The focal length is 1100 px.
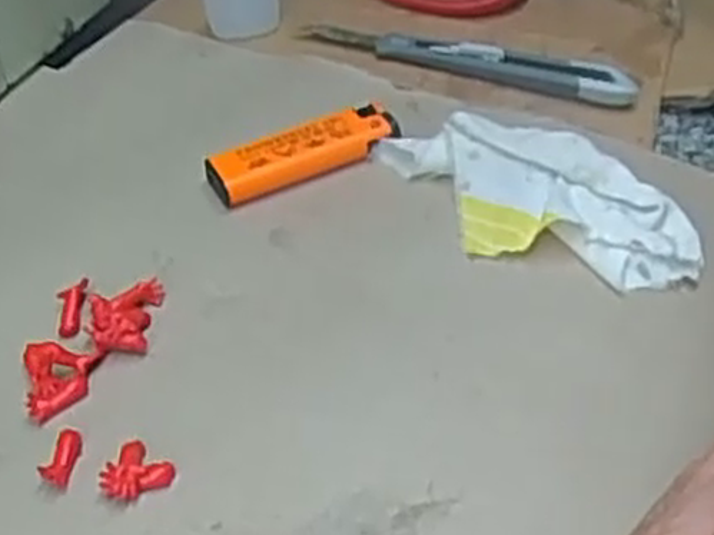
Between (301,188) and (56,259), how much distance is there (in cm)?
10.1

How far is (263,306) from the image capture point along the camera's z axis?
41.2 centimetres

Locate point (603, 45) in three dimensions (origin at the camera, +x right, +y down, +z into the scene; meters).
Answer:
(0.116, -0.105, 0.523)

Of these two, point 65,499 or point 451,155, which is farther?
point 451,155

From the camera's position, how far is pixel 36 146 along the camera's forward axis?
488mm

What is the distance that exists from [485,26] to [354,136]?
0.119 meters

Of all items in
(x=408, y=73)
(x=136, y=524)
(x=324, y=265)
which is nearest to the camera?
(x=136, y=524)

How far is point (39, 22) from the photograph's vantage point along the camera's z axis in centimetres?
53.6

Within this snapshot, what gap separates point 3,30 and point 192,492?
0.861 feet

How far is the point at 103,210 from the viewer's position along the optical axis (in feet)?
1.477

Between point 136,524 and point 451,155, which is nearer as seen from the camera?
point 136,524

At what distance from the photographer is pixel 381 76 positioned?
50.4cm

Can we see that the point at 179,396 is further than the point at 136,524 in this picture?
Yes

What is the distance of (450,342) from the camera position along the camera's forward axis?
39.2 centimetres

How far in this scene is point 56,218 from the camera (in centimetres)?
45.0

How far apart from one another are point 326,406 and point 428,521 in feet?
0.184

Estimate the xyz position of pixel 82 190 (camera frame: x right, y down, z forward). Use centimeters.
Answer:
(-11.5, -3.2, 46.2)

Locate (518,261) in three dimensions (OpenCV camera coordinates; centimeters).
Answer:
(6.1, -0.2, 41.6)

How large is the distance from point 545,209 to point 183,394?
15.1 centimetres

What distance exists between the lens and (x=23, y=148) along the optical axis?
19.14 inches

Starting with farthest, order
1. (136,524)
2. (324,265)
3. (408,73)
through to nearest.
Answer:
(408,73) → (324,265) → (136,524)

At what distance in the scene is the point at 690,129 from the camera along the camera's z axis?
0.491m

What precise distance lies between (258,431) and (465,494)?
73mm
